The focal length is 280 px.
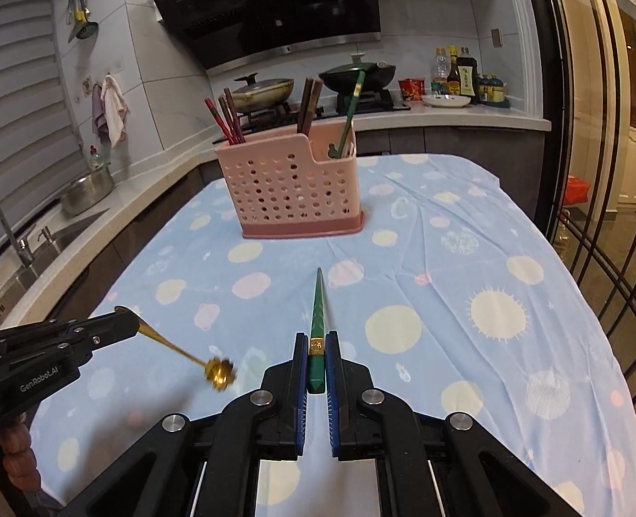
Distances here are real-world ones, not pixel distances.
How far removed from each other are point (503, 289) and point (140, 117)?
3.954 feet

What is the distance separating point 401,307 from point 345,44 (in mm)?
1394

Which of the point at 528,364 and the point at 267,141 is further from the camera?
the point at 267,141

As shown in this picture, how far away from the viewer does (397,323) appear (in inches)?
9.84

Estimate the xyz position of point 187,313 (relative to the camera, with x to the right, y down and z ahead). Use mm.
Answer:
(-157, 64, 312)

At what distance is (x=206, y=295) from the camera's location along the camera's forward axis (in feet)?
1.086

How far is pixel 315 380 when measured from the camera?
10.8 centimetres

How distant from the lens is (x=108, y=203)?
2.314ft

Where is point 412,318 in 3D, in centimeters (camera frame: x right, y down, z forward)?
(8.8, 5.5, 25.1)

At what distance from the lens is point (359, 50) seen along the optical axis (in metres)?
1.121

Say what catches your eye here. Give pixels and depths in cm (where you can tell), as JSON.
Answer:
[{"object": "sink", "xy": [41, 249]}, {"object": "gold flower-bowl spoon", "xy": [220, 372], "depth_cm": 23.0}, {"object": "green chopstick", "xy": [319, 306]}]

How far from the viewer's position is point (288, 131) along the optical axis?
1.222ft

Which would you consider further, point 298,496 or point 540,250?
point 540,250

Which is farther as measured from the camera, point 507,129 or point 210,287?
point 507,129

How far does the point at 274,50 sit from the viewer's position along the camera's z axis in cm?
110.9

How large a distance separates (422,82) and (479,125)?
475mm

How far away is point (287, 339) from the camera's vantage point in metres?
0.258

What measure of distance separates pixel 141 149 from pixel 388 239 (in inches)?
41.86
